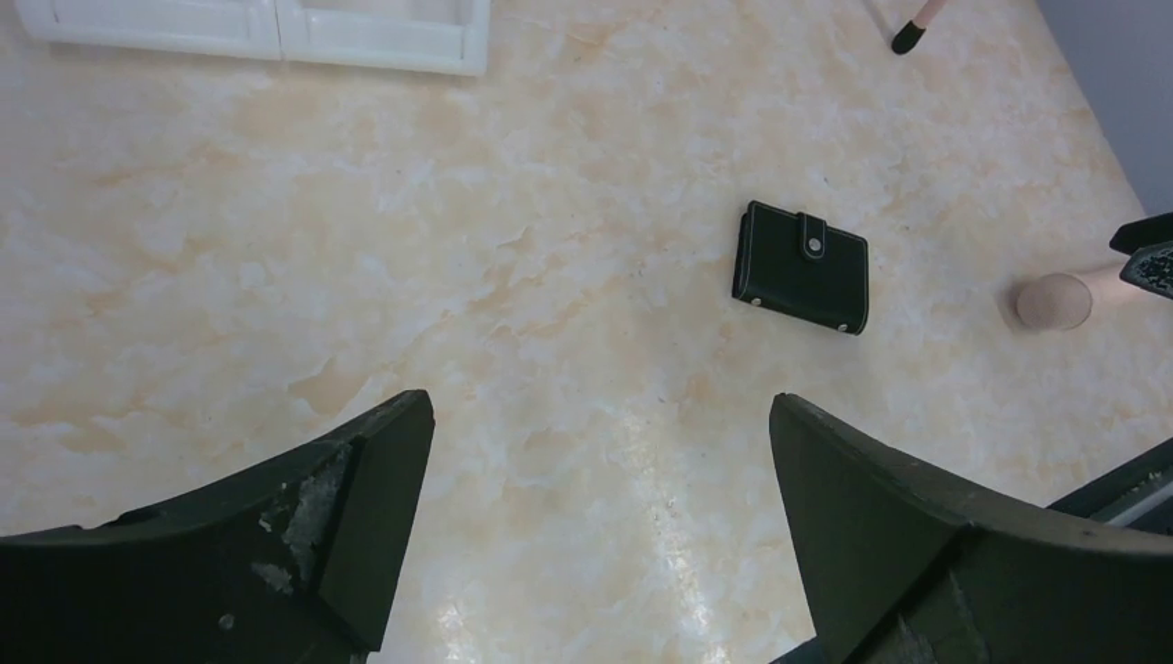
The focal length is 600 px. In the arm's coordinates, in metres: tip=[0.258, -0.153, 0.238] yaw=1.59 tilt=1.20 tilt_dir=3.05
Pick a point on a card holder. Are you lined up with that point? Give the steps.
Card holder: pixel (804, 266)
Spot straight below the gripper: (489, 477)
Offset right in the image ≈ 0.217 m
Offset up in the image ≈ 0.155 m
Image right, in the arm's axes = (cos(yaw), sin(yaw)) = (cos(1.59), sin(1.59)) = (-0.019, 1.000)
Image up, in the arm's axes = (-sin(yaw), cos(yaw)) = (-1.000, -0.019)
Move = offset right × image right + offset up × image up = 0.217 × (-0.019, 1.000) + 0.155 × (-1.000, -0.019) = (-0.159, 0.214) m
Target = tip + move = (0.258, -0.153) + (-0.159, 0.214) = (0.099, 0.061) m
Distance to move = √((-0.159)² + 0.214²) = 0.267 m
Lined up (within 0.02 m)? 0.267 ≥ 0.02, so no
